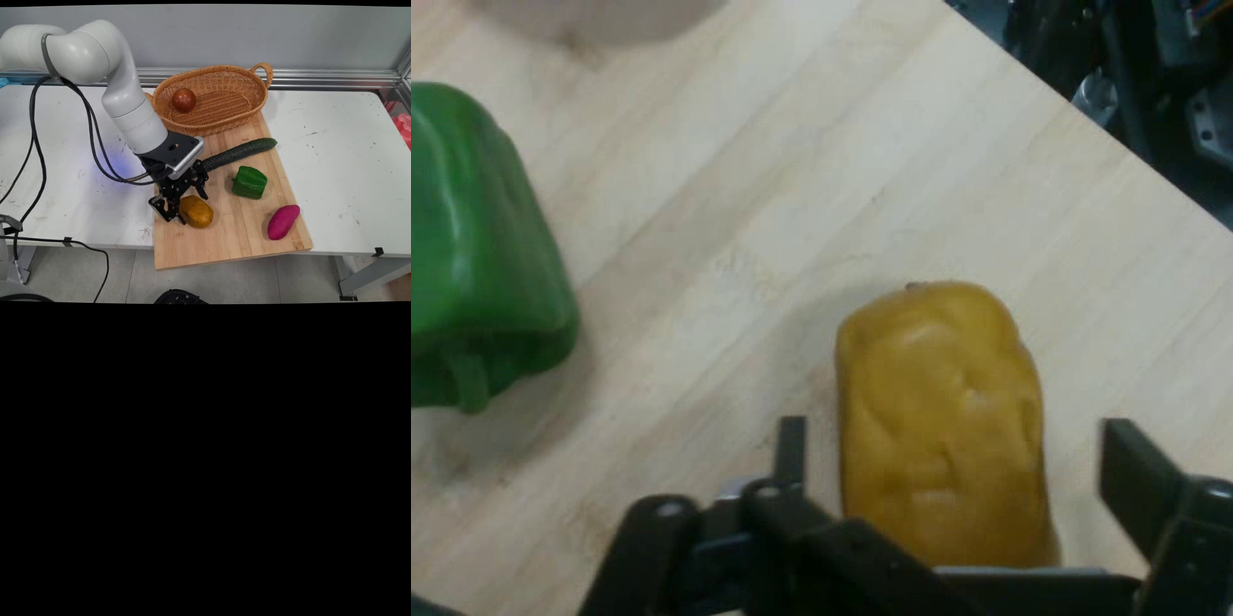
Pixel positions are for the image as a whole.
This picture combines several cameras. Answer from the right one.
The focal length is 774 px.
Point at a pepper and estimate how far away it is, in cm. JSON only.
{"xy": [474, 275], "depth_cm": 19.3}
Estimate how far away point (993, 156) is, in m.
0.25
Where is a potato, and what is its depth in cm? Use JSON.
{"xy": [944, 417], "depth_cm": 18.2}
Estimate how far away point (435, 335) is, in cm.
19.0
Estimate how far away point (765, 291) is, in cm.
24.8
